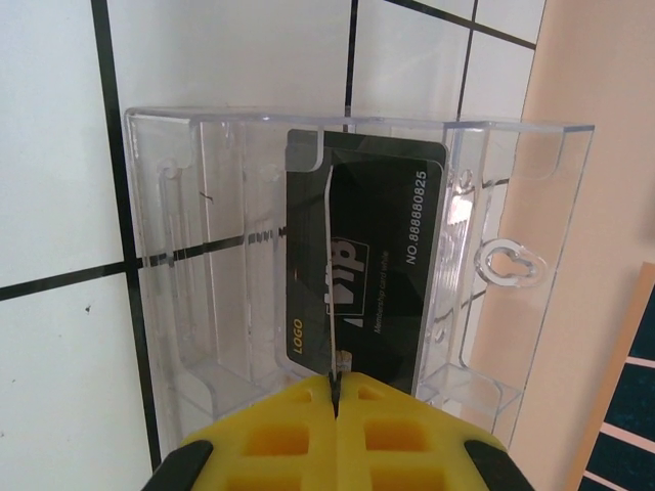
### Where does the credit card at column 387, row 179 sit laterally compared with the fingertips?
1.4 centimeters to the right

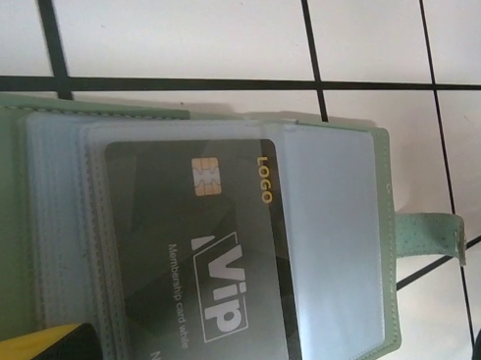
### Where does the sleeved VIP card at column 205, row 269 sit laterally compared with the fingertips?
2.3 centimeters to the left

